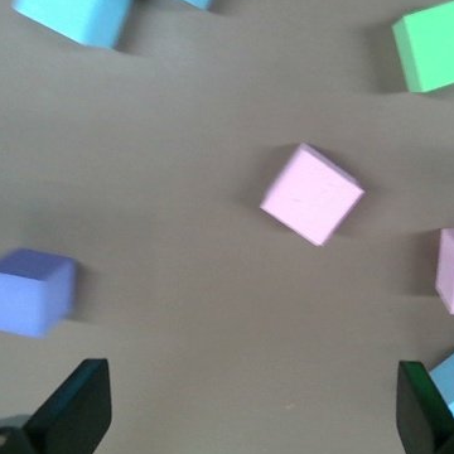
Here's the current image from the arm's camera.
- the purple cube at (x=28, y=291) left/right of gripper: Left
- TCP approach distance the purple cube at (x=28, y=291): 28.0 centimetres
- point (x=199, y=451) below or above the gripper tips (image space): Below
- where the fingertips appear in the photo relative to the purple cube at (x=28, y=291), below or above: Below
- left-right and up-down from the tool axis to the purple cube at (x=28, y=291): 22.5 centimetres left; 4.4 centimetres down
